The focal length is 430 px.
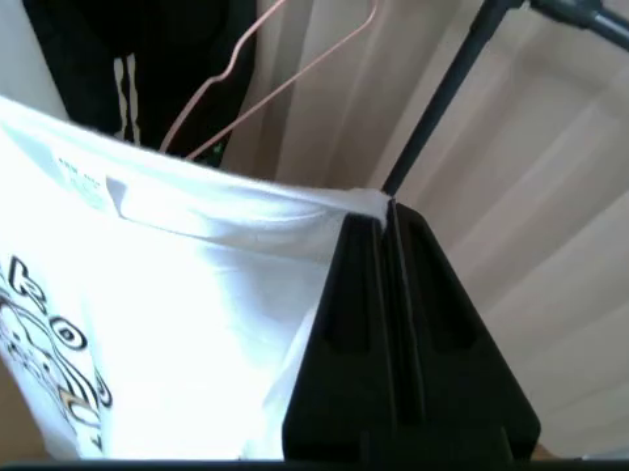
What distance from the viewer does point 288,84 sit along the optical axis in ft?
2.486

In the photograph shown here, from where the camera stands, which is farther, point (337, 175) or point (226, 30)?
point (337, 175)

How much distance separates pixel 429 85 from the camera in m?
0.656

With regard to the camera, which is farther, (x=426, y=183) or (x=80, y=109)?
(x=426, y=183)

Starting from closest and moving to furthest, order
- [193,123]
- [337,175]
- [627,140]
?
1. [627,140]
2. [193,123]
3. [337,175]

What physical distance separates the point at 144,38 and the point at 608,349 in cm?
108.7

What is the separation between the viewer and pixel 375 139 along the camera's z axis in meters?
0.790

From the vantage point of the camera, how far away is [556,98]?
1.989 feet

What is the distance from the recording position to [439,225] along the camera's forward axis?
35.11 inches

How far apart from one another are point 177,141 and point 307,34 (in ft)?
0.934

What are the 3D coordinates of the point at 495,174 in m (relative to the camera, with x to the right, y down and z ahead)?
(0.325, -0.109, 0.736)

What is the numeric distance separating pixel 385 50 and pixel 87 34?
1.399 feet

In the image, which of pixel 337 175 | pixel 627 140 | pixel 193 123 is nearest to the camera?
pixel 627 140

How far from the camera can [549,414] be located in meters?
1.194

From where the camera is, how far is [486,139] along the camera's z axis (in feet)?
2.373

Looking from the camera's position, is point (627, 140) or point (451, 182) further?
point (451, 182)

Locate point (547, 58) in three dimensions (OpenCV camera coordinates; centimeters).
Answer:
(34.2, -26.2, 59.6)

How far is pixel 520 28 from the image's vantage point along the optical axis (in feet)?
1.960

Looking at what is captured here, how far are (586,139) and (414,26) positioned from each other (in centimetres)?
31.9

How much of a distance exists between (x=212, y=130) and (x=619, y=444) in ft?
4.486

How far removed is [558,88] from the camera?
0.597 meters

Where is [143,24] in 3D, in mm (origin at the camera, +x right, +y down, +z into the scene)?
(-220, -274, 566)

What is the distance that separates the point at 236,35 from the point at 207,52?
55mm
